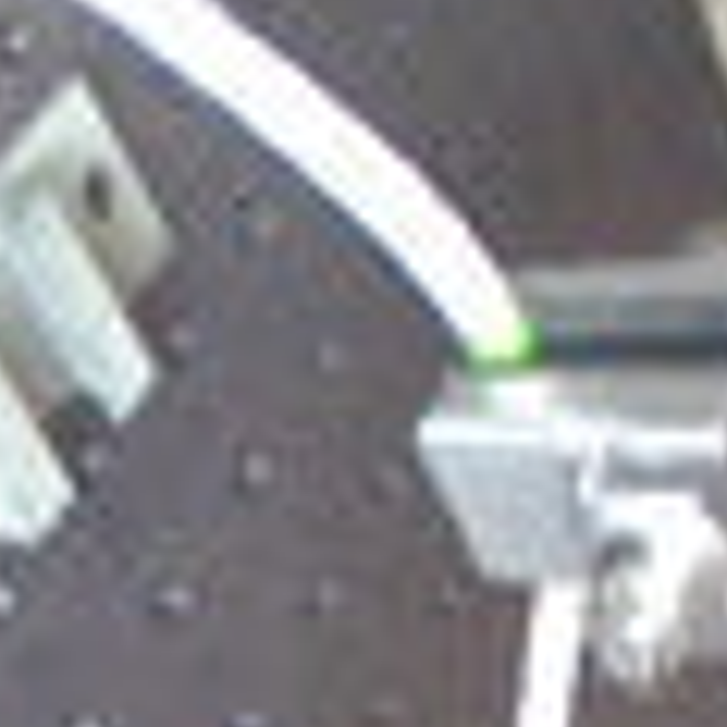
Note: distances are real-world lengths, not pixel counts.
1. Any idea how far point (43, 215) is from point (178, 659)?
about 2.9 inches
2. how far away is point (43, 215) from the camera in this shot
about 7.2 inches
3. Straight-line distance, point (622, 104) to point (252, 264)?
about 5.1 inches
